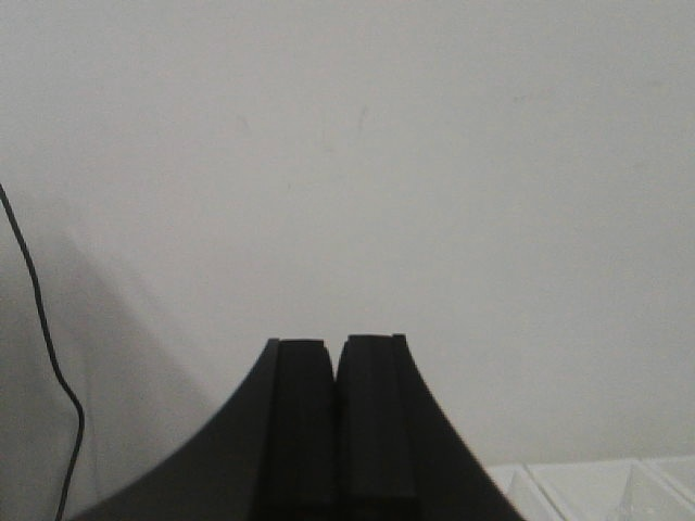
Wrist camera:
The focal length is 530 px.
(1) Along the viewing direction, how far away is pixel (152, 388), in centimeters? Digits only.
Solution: 78.8
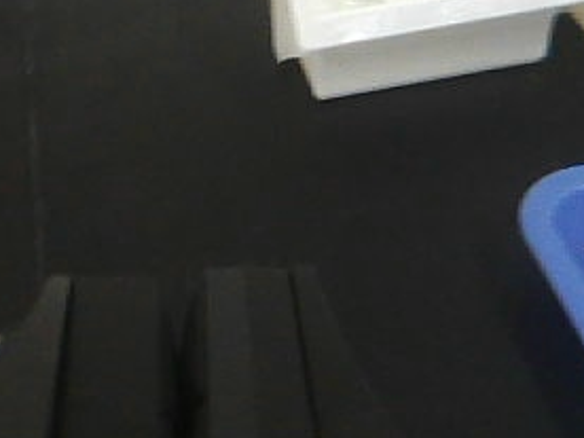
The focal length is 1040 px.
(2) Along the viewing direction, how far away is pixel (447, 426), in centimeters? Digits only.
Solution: 43.6
